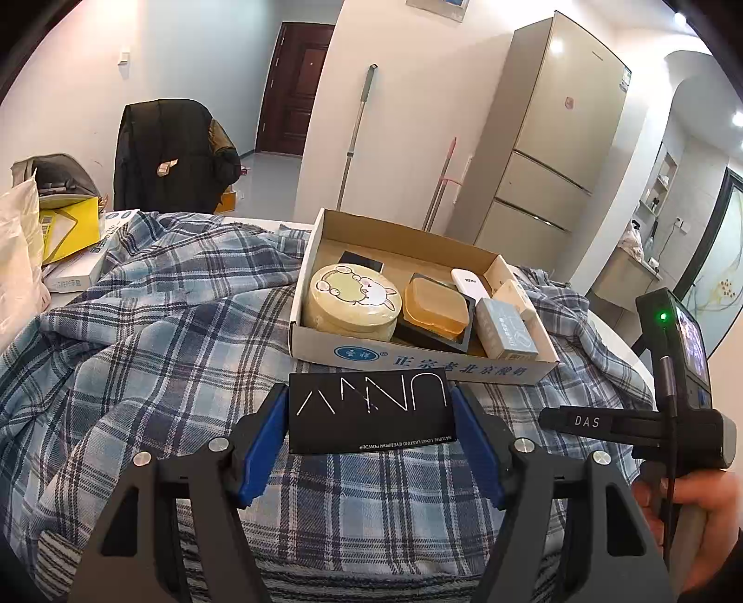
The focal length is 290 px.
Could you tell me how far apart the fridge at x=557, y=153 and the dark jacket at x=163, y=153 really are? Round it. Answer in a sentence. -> distance from the fridge to the dark jacket is roughly 177 cm
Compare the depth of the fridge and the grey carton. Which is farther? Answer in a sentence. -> Given the fridge and the grey carton, the farther one from the lens is the fridge.
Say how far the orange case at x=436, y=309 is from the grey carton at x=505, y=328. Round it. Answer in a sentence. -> A string stretched from the orange case to the grey carton would measure 7 cm.
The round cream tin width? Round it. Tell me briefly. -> Edge to edge, the round cream tin spans 7 cm.
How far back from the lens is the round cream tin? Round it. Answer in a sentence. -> The camera sees the round cream tin at a depth of 19 cm.
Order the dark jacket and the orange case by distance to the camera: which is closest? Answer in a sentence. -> Of the orange case and the dark jacket, the one nearer the lens is the orange case.
